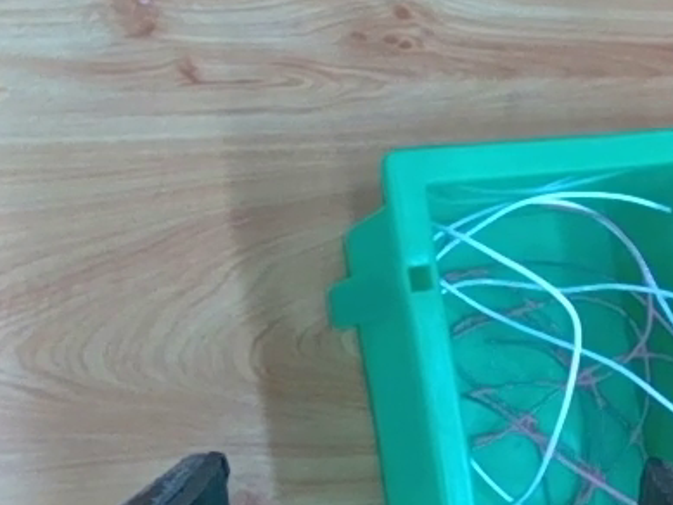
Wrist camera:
Input: I'd like the distance from the camera to the surface at x=220, y=248.
Output: 14.5 inches
Input: Distance, the surface at x=390, y=417 to the surface at x=92, y=153?
Output: 4.9 inches
Input: Estimate the real-world distance between the surface at x=64, y=104 and the surface at x=120, y=460.
Output: 4.4 inches
